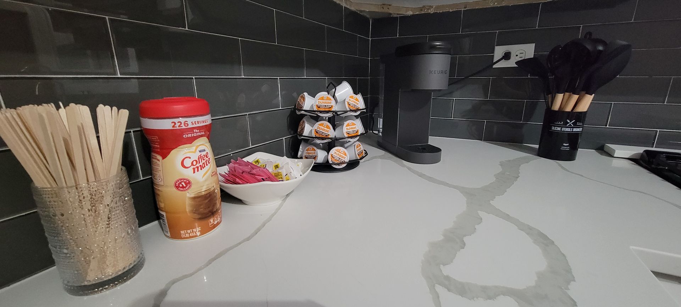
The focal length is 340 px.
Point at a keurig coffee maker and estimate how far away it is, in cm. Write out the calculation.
Position in the image: (413, 99)
Edge pixels: (404, 160), (419, 43)
Size in the image = sqrt((419 - 404)^2 + (160 - 43)^2) = 118 px
Physical size ≈ 28.8 cm
Distance from the camera = focal length * physical size / size in the image = 340 * 28.8 / 118 = 83.0 cm
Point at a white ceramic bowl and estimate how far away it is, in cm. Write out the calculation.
Position in the image: (265, 187)
Edge pixels: (225, 191), (311, 169)
Size in the image = sqrt((311 - 225)^2 + (191 - 169)^2) = 89 px
Physical size ≈ 14.5 cm
Distance from the camera = focal length * physical size / size in the image = 340 * 14.5 / 89 = 55.4 cm
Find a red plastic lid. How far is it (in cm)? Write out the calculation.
Position in the image: (173, 107)
Edge pixels: (139, 109), (209, 106)
Size in the image = sqrt((209 - 139)^2 + (109 - 106)^2) = 70 px
Physical size ≈ 8.7 cm
Distance from the camera = focal length * physical size / size in the image = 340 * 8.7 / 70 = 42.3 cm
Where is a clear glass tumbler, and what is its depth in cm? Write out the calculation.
Position in the image: (92, 233)
Edge pixels: (77, 186), (108, 288)
Size in the image = sqrt((108 - 77)^2 + (288 - 186)^2) = 107 px
Physical size ≈ 11.7 cm
Distance from the camera = focal length * physical size / size in the image = 340 * 11.7 / 107 = 37.2 cm
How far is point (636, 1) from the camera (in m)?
0.820
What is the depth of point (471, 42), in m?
0.999
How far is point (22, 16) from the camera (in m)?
0.378
